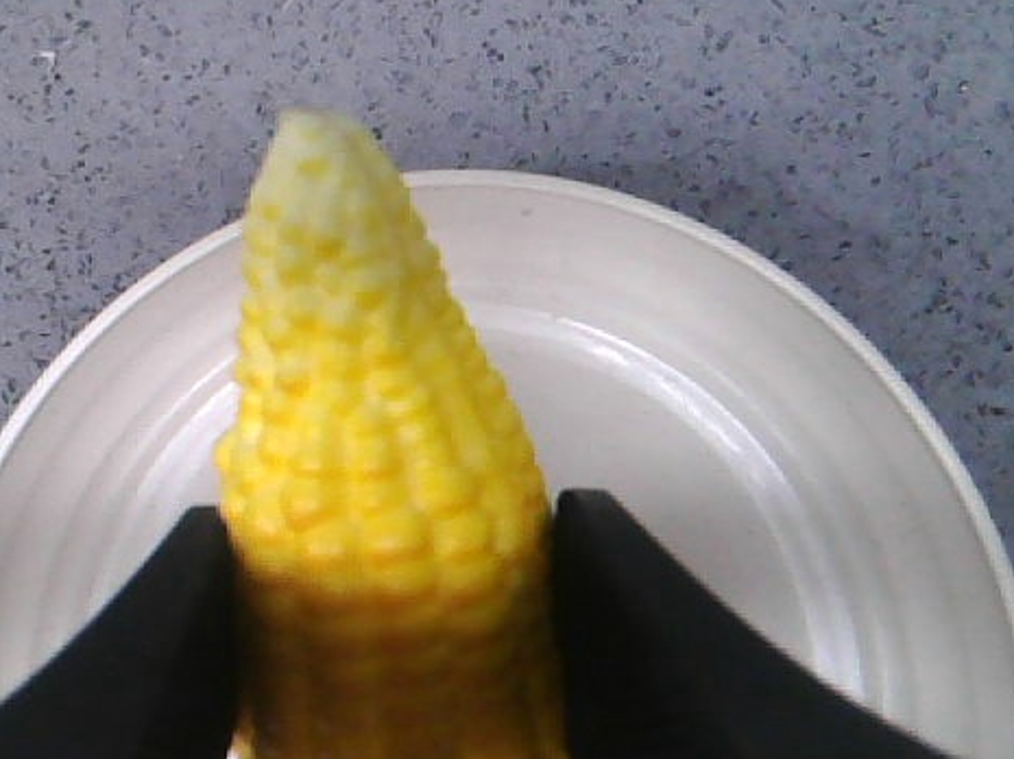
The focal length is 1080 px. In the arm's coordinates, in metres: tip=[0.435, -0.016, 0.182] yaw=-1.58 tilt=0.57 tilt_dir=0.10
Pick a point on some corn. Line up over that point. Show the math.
Corn: at (384, 498)
Going straight down, the gripper lands at: (393, 568)
Error right in the picture ≈ 0.000 m
Error up in the picture ≈ 0.007 m
Picture right, in the arm's axes = (cos(yaw), sin(yaw)) = (cos(-1.58), sin(-1.58)) = (-0.009, -1.000)
Picture up, in the arm's axes = (-sin(yaw), cos(yaw)) = (1.000, -0.009)
Move = error right × picture right + error up × picture up = 0.000 × (-0.009, -1.000) + 0.007 × (1.000, -0.009) = (0.007, 0.000) m
New position = tip + move = (0.435, -0.016) + (0.007, 0.000) = (0.442, -0.016) m
Distance to move = √(0.007² + 0.000²) = 0.007 m
Lined up before the move (within 0.02 m)? 0.007 < 0.02, so yes
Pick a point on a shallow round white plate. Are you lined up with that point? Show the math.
Shallow round white plate: at (685, 382)
Going straight down, the gripper lands at: (393, 568)
Error right in the picture ≈ 0.055 m
Error up in the picture ≈ 0.032 m
Picture right, in the arm's axes = (cos(yaw), sin(yaw)) = (cos(-1.58), sin(-1.58)) = (-0.009, -1.000)
Picture up, in the arm's axes = (-sin(yaw), cos(yaw)) = (1.000, -0.009)
Move = error right × picture right + error up × picture up = 0.055 × (-0.009, -1.000) + 0.032 × (1.000, -0.009) = (0.032, -0.055) m
New position = tip + move = (0.435, -0.016) + (0.032, -0.055) = (0.467, -0.071) m
Distance to move = √(0.032² + (-0.055)²) = 0.064 m
Lined up (within 0.02 m)? 0.064 ≥ 0.02, so no
